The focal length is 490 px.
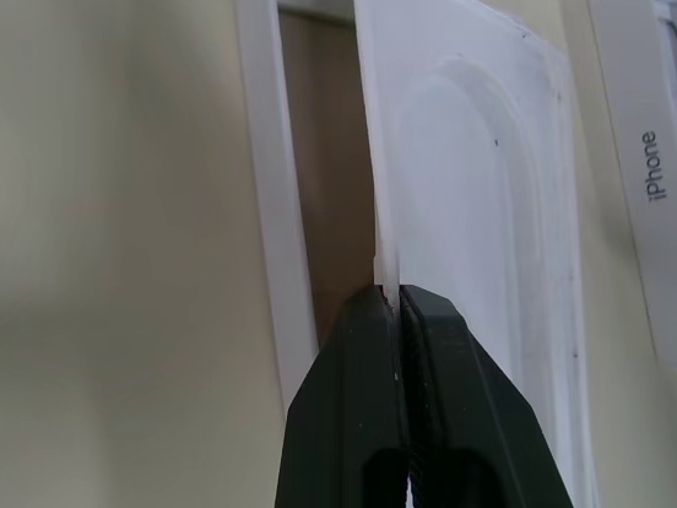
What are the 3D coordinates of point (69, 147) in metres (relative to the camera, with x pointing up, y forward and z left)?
(0.023, 0.106, 0.059)

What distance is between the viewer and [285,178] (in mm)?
119

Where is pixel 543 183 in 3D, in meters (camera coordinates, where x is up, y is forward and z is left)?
(0.026, 0.177, -0.076)

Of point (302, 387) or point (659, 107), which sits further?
point (659, 107)

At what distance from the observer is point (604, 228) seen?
21.7 cm

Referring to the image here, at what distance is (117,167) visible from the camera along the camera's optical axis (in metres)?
0.110

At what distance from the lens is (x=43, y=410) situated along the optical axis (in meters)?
0.097

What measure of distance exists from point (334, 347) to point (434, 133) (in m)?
0.090

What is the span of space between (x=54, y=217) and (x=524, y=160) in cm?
14.5

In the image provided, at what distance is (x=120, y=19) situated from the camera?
0.115 metres

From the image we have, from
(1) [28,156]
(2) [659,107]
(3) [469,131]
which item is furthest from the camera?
(2) [659,107]

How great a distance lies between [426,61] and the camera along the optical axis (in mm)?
140

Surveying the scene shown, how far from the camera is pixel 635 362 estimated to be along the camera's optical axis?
223 millimetres

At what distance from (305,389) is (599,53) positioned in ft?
0.801

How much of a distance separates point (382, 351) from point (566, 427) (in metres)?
0.135

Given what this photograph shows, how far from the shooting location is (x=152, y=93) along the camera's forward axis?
117mm

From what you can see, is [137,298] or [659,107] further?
[659,107]

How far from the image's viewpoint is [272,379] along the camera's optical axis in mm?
124

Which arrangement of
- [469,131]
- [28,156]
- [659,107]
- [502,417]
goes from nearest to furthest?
1. [502,417]
2. [28,156]
3. [469,131]
4. [659,107]

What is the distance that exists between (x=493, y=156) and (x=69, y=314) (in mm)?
131

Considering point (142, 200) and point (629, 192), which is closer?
point (142, 200)

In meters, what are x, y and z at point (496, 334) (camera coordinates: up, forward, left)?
(-0.026, 0.154, -0.050)

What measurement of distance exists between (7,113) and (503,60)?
0.489 ft
